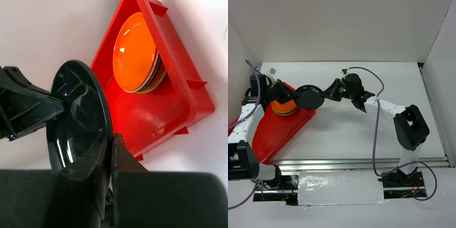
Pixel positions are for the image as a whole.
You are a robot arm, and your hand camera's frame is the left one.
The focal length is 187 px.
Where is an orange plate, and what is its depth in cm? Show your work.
Location: (133, 52)
Endpoints: (135, 13), (135, 91)
Span in pixels = 91 - 13 = 78 px
Real span: about 15.2 cm
Distance from the camera = focal length * real span / span in pixels = 187 * 15.2 / 78 = 36.4 cm
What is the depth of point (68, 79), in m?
0.20
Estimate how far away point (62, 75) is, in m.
0.21
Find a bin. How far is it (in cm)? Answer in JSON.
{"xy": [171, 109], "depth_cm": 34.8}
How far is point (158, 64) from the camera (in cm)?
32.1
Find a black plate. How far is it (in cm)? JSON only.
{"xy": [77, 119], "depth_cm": 20.0}
